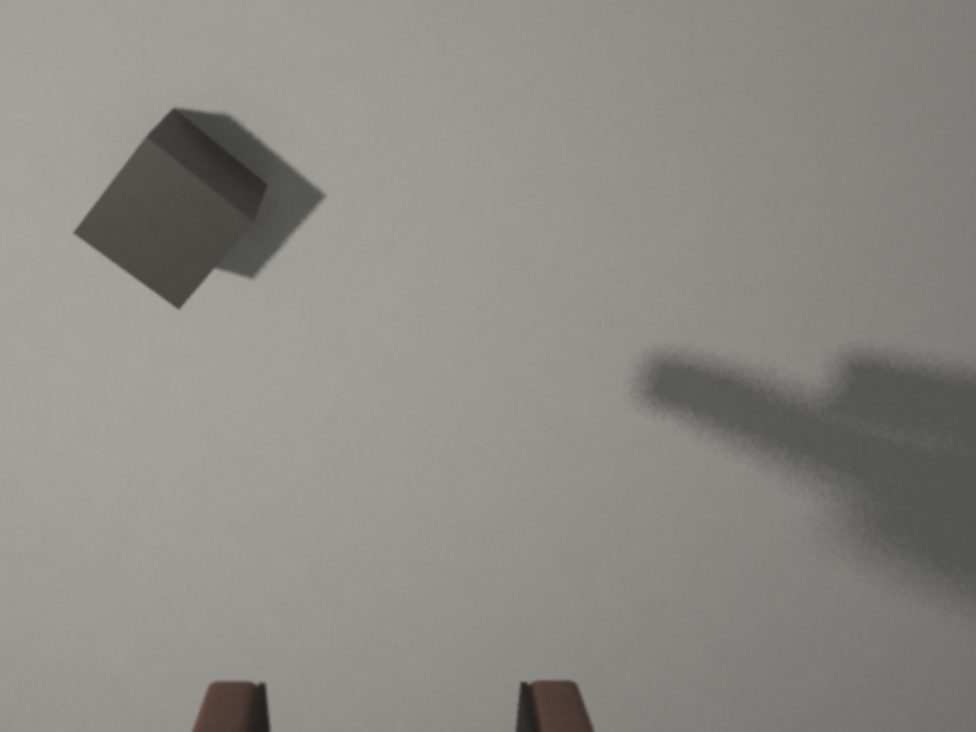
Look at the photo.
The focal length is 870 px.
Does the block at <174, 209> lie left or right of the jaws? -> Left.
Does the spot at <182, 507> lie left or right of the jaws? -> Left.
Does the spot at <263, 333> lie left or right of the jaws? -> Left.
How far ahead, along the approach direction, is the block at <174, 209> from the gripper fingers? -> 13.1 cm.
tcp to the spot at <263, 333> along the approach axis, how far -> 16.6 cm.
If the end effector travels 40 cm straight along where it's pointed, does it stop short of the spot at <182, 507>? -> No.
